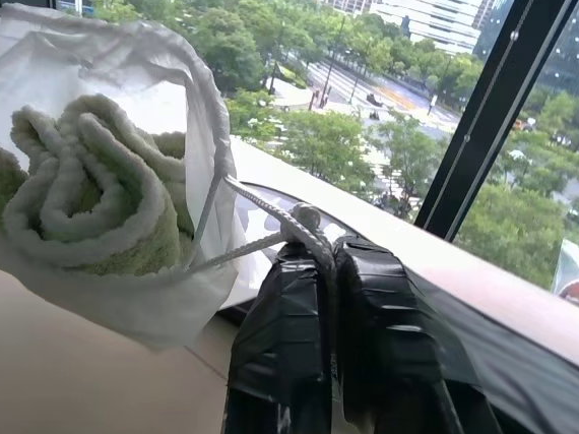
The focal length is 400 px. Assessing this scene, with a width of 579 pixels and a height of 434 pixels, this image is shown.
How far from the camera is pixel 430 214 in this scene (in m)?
0.880

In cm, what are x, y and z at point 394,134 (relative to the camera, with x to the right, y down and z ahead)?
(25.4, -20.1, 97.9)

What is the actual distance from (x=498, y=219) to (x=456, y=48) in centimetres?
37.6

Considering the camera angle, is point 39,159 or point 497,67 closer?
point 39,159

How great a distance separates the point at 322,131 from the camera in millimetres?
1063

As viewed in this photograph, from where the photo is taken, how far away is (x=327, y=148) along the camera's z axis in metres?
1.069

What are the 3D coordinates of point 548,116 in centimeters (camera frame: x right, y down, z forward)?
(49.0, -19.1, 76.3)

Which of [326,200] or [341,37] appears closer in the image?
[326,200]

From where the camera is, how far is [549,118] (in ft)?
2.502

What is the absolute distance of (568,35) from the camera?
27.73 inches

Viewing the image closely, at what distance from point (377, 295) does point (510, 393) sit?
0.421m

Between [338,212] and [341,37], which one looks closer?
[338,212]

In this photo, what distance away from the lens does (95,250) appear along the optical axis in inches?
5.55

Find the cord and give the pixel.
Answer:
(283, 215)

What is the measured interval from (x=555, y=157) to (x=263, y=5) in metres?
0.772

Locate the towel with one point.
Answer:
(85,190)

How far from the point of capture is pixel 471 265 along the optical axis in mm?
605

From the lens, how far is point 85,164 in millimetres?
154

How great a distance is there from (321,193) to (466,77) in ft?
1.483
